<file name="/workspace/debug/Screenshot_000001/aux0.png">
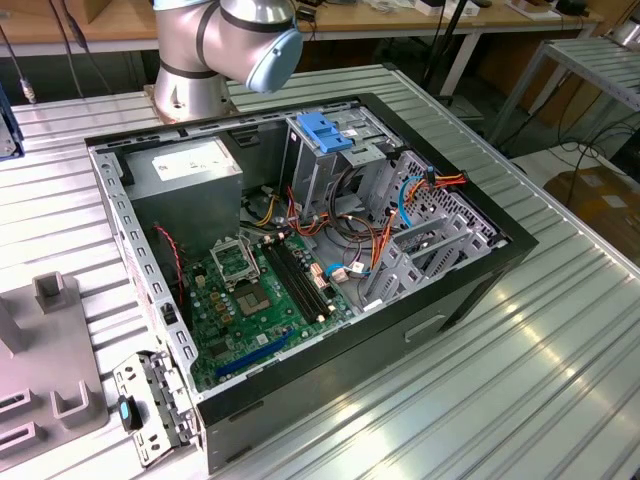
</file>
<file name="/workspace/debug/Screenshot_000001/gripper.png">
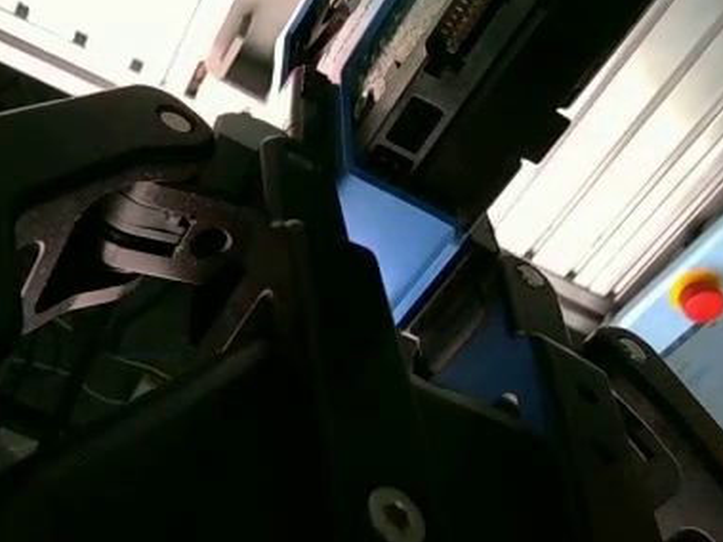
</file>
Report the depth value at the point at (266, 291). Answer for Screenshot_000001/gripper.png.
9.6 cm

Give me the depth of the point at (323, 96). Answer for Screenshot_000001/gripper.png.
14.8 cm

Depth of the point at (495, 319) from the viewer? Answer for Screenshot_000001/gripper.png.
12.2 cm

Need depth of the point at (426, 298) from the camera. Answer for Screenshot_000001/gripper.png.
13.9 cm

